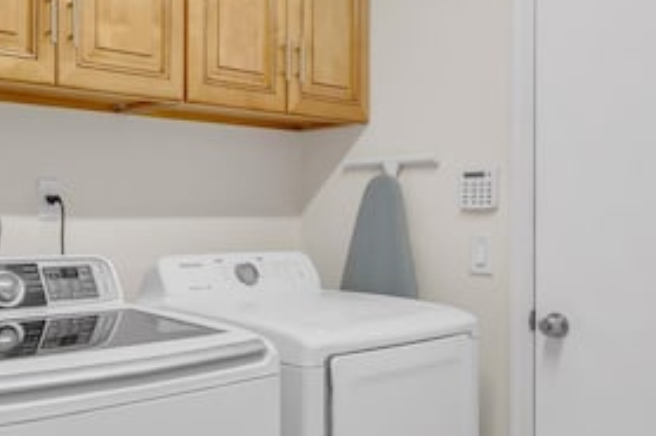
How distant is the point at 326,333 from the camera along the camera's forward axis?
178 cm

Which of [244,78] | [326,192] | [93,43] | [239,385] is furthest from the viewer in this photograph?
[326,192]

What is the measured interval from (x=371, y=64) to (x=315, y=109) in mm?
324

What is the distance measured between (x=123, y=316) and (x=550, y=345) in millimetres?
1218

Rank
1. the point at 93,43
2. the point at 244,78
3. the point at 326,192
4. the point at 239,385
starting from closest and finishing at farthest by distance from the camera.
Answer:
the point at 239,385 < the point at 93,43 < the point at 244,78 < the point at 326,192

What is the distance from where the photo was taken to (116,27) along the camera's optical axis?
1.95 meters

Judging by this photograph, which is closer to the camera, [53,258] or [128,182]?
[53,258]

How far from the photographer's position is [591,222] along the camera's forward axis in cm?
220

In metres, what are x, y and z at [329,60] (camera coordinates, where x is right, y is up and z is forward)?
(-0.01, 0.53, 2.57)

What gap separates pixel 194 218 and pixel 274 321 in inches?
33.1

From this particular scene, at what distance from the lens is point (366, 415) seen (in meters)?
1.83

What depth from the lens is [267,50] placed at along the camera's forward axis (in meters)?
2.34

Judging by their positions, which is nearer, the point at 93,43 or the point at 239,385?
the point at 239,385

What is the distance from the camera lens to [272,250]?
9.04ft

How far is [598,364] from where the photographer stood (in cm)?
220

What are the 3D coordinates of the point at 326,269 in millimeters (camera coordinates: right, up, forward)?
(-16, -190, 2843)

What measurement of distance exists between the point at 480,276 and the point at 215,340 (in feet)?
3.65

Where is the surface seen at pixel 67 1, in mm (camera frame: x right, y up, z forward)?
(-648, 538, 1827)

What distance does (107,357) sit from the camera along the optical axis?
1373 millimetres

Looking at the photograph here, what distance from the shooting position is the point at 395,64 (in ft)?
8.65

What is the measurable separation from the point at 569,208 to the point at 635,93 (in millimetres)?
349

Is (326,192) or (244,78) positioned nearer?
(244,78)

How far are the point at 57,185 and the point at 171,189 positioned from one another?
42 centimetres
